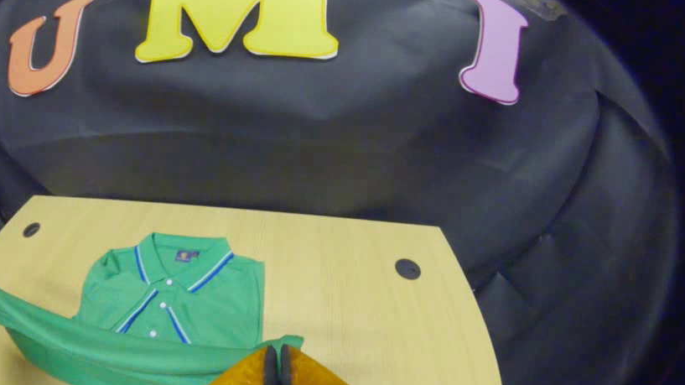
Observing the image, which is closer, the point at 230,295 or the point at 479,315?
the point at 230,295

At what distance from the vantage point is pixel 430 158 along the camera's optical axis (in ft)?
1.719

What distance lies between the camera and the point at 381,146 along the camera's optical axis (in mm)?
496

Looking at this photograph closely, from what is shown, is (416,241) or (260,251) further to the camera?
(416,241)

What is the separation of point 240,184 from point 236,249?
0.493 ft

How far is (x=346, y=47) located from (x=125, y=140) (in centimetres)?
45.1

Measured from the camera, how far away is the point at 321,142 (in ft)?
1.558

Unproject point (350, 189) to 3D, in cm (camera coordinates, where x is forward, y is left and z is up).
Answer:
(55.3, -1.8, 0.6)

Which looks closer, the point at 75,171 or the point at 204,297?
the point at 204,297

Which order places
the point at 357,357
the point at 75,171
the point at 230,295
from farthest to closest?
1. the point at 75,171
2. the point at 230,295
3. the point at 357,357

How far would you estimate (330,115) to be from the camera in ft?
1.463

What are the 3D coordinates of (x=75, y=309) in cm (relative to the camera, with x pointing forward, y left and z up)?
(21.8, 40.0, -18.9)

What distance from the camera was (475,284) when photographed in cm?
82.1

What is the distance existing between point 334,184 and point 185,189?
309 millimetres

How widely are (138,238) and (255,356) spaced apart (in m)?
0.441

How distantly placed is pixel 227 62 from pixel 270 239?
370 millimetres

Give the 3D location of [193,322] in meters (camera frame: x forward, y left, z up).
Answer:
(0.286, 0.197, -0.200)

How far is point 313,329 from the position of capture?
338mm

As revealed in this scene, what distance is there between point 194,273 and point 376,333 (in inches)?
12.06

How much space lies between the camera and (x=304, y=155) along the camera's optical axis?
488mm

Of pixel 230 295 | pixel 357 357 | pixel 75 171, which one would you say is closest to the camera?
pixel 357 357

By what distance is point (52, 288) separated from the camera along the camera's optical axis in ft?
0.725

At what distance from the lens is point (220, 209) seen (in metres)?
0.527
